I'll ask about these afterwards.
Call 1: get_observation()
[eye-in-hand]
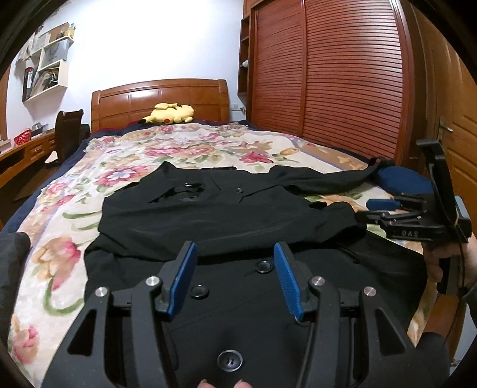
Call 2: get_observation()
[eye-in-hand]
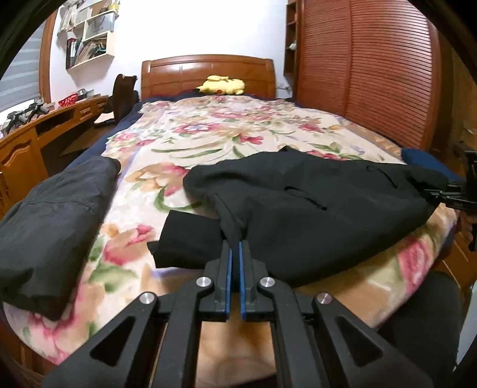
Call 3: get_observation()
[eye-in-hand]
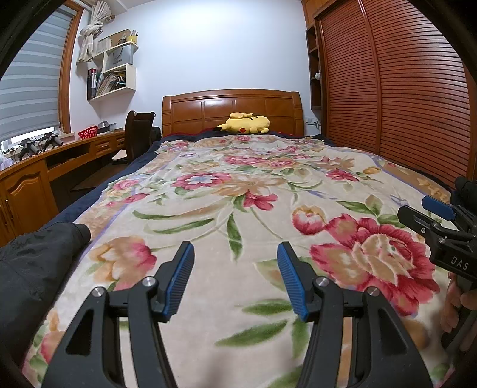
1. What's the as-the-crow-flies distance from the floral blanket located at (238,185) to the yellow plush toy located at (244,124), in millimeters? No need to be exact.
1131 millimetres
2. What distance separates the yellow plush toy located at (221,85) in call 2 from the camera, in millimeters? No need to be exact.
1499 millimetres
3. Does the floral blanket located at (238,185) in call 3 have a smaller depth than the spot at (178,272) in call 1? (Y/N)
N
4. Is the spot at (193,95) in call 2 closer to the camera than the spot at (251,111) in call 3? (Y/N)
Y
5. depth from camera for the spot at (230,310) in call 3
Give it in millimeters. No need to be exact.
189 millimetres
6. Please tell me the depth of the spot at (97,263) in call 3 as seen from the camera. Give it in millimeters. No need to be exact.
245 millimetres
